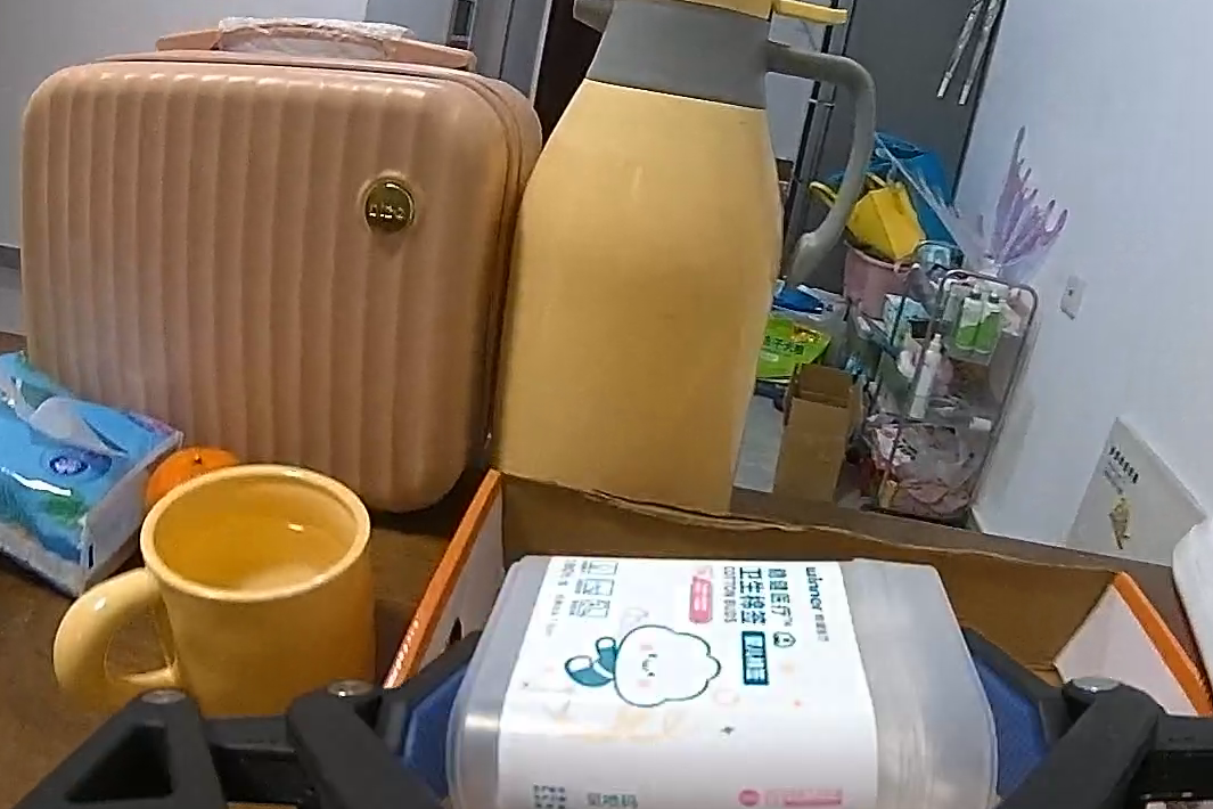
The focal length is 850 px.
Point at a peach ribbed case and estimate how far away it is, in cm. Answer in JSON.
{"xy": [206, 268], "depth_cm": 37.1}
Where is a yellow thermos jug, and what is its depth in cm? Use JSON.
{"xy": [649, 211], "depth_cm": 37.9}
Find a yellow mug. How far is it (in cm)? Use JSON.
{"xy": [283, 628], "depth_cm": 26.9}
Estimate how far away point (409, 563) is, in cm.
41.8
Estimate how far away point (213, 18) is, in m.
2.146
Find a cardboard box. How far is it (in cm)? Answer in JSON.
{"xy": [820, 397], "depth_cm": 218.0}
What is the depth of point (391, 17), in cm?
238.3
